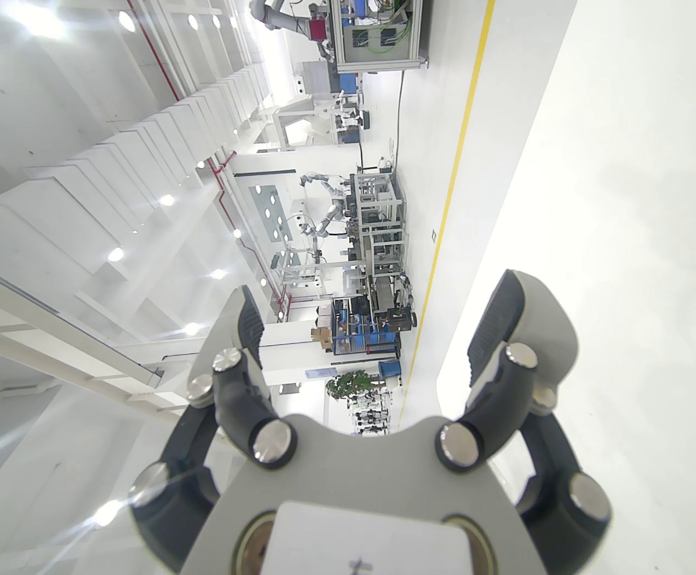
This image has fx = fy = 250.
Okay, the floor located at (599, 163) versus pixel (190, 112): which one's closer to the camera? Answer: The floor located at (599, 163) sits closer.
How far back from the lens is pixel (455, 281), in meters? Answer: Roughly 2.315 m.
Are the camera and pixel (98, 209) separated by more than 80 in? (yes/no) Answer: yes
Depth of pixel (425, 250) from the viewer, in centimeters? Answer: That's 319.2 cm.
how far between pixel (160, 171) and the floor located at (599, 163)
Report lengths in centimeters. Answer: 485.0 cm or so.
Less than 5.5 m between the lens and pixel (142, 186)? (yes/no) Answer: yes
